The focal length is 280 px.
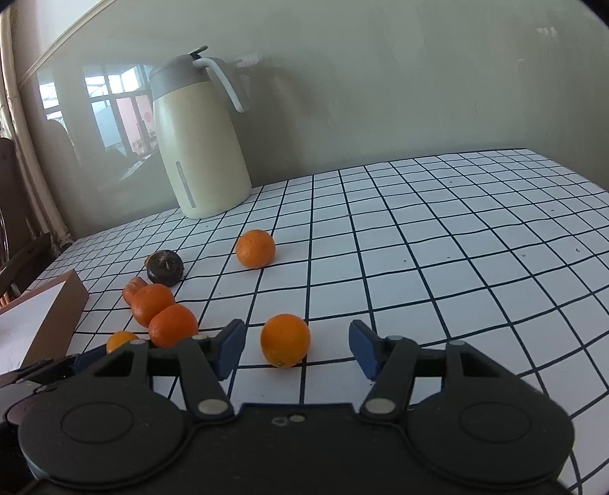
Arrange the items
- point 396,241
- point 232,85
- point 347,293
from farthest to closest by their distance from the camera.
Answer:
point 232,85
point 396,241
point 347,293

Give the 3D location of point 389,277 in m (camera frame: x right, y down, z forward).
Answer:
(0.074, 0.015, 0.222)

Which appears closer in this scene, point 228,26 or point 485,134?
point 228,26

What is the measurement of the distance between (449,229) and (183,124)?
1.245 feet

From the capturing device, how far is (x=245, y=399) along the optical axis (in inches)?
6.14

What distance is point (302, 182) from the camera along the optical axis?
0.478m

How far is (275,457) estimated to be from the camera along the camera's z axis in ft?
0.141

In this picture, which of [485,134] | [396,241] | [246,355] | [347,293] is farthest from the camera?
[485,134]

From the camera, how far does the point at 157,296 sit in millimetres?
221

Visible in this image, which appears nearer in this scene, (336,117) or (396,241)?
(396,241)

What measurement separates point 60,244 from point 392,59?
3.084 feet

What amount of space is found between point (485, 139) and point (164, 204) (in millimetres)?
705

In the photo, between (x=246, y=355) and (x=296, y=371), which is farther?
(x=246, y=355)

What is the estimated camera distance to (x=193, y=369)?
0.072 metres

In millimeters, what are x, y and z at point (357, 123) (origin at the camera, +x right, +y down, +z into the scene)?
(109, -247, 471)

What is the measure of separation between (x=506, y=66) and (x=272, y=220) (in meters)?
0.571

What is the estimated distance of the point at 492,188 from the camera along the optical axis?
306 mm

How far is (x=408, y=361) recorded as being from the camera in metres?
0.076

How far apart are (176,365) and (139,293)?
17.4cm

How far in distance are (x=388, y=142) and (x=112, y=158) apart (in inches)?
23.78

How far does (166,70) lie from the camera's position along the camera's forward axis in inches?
12.72

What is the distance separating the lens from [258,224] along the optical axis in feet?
1.215

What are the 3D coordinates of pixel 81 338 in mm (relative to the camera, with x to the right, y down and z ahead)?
(-243, 89, 240)
